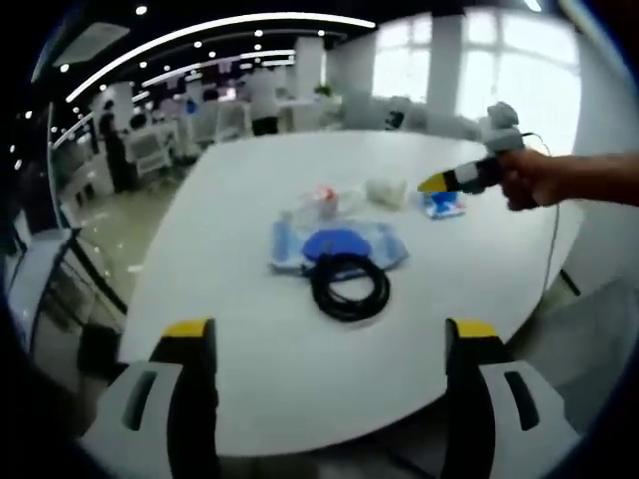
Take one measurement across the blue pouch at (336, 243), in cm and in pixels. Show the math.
Physical size ≈ 10.5 cm
Endpoints: (303, 247), (365, 240)
Size in pixels = sqrt((365 - 303)^2 + (247 - 240)^2) = 62 px
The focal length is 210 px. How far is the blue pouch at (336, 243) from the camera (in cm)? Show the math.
Depth = focal length * physical size / size in pixels = 210 * 10.5 / 62 = 35.6 cm
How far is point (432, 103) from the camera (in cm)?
248.1
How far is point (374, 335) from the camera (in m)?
0.235
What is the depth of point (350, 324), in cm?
24.8
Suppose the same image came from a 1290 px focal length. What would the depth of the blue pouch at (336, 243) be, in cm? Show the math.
Depth = focal length * physical size / size in pixels = 1290 * 10.5 / 62 = 218.5 cm
